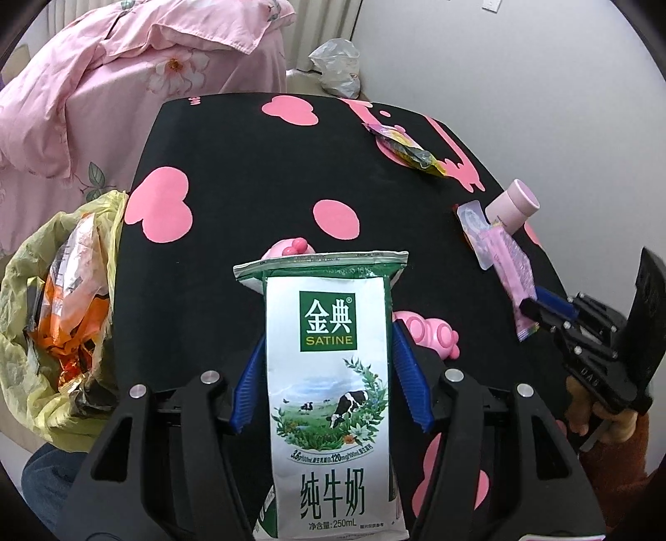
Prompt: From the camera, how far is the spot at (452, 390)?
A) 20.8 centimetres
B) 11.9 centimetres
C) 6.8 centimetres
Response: C)

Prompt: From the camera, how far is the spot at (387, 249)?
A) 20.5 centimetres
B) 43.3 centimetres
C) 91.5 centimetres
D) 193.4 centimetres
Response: A)

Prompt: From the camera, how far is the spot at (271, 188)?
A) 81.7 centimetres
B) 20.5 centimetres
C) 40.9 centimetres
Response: B)

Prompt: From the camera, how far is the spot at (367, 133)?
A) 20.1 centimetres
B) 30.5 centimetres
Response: B)

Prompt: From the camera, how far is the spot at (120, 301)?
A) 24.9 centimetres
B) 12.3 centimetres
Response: B)

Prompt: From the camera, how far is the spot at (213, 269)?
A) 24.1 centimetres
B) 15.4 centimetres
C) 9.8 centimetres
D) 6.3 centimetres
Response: B)

